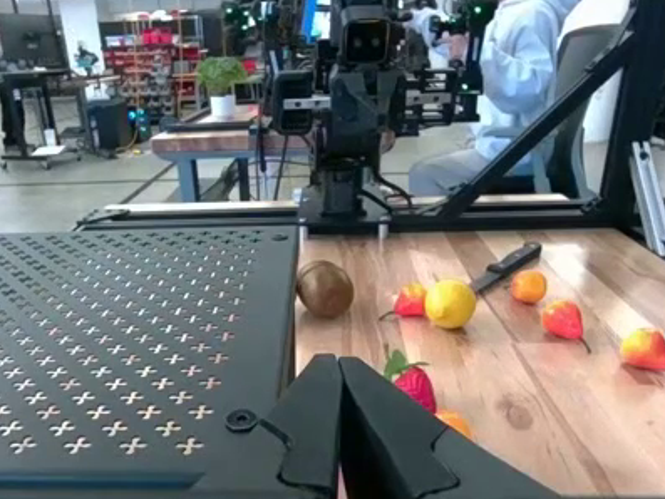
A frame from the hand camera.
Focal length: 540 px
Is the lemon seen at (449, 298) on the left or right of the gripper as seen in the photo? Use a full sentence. To bring the tool in line with the lemon seen at (449, 298), nudge it right.
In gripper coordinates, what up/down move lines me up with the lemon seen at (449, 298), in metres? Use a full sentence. In gripper coordinates, the vertical correction needed to align with the lemon seen at (449, 298) is 0.110 m down.
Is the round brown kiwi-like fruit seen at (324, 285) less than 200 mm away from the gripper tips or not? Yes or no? No
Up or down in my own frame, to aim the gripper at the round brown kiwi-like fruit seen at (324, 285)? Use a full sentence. To aim directly at the round brown kiwi-like fruit seen at (324, 285), the end effector must shift, in its own frame, down.
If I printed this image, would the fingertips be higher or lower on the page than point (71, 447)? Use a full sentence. The fingertips are higher in the image.
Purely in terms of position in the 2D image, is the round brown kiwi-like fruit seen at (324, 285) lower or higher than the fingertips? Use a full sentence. The round brown kiwi-like fruit seen at (324, 285) is higher in the 2D image.
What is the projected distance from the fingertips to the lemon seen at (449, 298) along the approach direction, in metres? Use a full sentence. The gripper's remaining advance to be level with the lemon seen at (449, 298) is 0.354 m.
